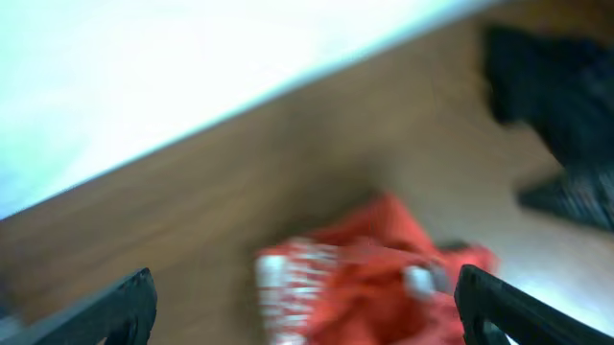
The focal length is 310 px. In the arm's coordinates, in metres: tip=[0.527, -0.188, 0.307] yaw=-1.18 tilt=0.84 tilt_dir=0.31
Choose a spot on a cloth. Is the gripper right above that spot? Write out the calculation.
Cloth: pixel (340, 300)
Spot straight below the gripper: (283, 293)
Gap right in the image ≈ 0.063 m
Gap up in the image ≈ -0.008 m
Image right, in the arm's axes = (cos(yaw), sin(yaw)) = (cos(-1.18), sin(-1.18)) = (0.381, -0.925)
Image up, in the arm's axes = (-sin(yaw), cos(yaw)) = (0.925, 0.381)
Move = gap right × image right + gap up × image up = 0.063 × (0.381, -0.925) + (-0.008) × (0.925, 0.381) = (0.017, -0.061) m
New position = tip + move = (0.527, -0.188) + (0.017, -0.061) = (0.544, -0.249) m
Length of the move = √(0.017² + (-0.061)²) = 0.063 m
Lined up (within 0.02 m)? 0.063 ≥ 0.02, so no
